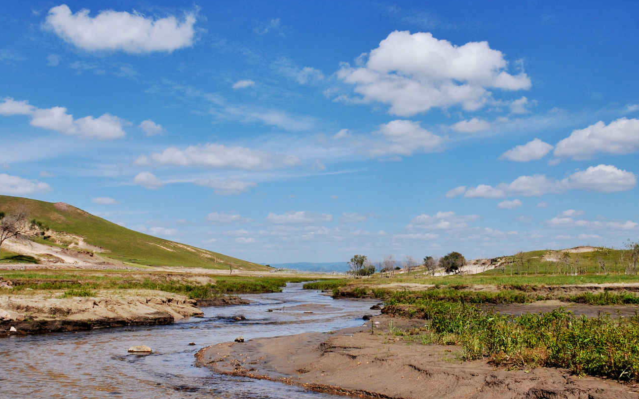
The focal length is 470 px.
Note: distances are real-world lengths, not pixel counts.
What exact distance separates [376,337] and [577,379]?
1003cm

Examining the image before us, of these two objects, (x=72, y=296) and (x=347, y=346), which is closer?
(x=347, y=346)

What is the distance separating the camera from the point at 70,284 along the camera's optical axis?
45080 millimetres

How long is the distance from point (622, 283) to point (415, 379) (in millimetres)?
49758

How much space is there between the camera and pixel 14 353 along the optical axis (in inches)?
762

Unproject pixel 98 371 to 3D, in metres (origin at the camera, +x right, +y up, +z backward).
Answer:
(-8.34, -6.51, -16.74)

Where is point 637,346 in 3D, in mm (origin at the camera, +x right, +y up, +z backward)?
(7899, -3720, -12142)

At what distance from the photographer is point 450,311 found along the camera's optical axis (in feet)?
84.3

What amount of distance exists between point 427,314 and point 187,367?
57.2 ft

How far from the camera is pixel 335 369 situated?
55.1 feet

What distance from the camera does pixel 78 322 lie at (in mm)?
28130

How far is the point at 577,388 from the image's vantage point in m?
11.5

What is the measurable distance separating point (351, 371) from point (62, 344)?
15.5 metres

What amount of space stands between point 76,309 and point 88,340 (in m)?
6.23

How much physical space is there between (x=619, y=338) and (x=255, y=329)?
22.0 meters

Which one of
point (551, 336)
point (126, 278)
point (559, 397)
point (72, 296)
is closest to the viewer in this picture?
point (559, 397)

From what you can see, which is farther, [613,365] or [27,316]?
[27,316]

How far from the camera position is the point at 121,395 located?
13446 mm

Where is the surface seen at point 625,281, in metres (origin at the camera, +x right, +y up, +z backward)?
(35.24, -9.68, -56.69)

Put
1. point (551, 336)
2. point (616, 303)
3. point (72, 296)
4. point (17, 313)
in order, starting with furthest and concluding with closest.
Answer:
point (616, 303) > point (72, 296) > point (17, 313) > point (551, 336)

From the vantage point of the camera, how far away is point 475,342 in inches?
636

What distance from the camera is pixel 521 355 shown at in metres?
14.3

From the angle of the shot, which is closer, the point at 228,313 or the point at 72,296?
the point at 72,296
